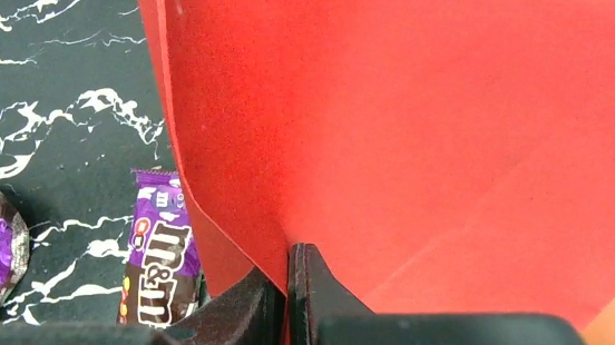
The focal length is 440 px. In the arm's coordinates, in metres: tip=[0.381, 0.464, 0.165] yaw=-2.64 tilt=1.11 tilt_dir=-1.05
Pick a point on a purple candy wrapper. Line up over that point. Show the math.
Purple candy wrapper: pixel (163, 269)
Where the gripper would land: (290, 251)
Error right in the picture ~ -0.083 m
Error up in the picture ~ 0.003 m
Picture right, in the arm's axes = (cos(yaw), sin(yaw)) = (cos(-2.64), sin(-2.64)) = (-0.877, -0.481)
Picture up, in the arm's axes = (-sin(yaw), cos(yaw)) = (0.481, -0.877)
Move = error right * picture right + error up * picture up = -0.083 * (-0.877, -0.481) + 0.003 * (0.481, -0.877) = (0.074, 0.037) m
Target = tip + move = (0.381, 0.464) + (0.074, 0.037) = (0.455, 0.501) m
Length of the move = sqrt(0.074**2 + 0.037**2) = 0.083 m
Lined up already (within 0.02 m)? 0.083 >= 0.02, so no
